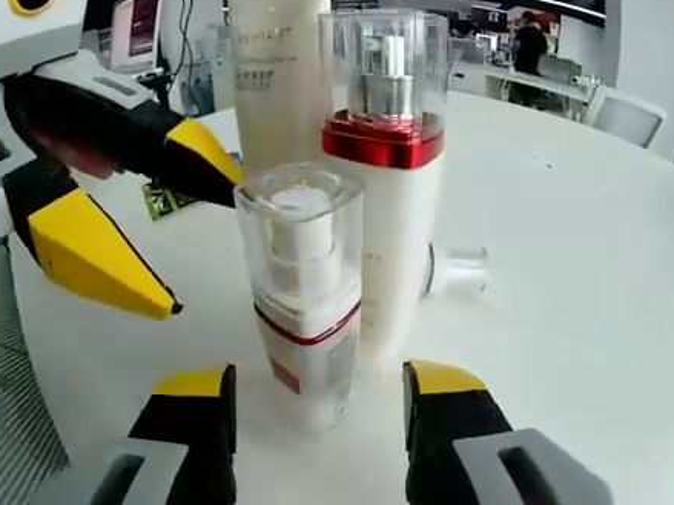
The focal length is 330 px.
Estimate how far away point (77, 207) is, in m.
0.074
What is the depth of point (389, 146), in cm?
9.5
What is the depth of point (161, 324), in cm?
19.3
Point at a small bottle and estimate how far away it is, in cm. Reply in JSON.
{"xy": [298, 207], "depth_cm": 7.4}
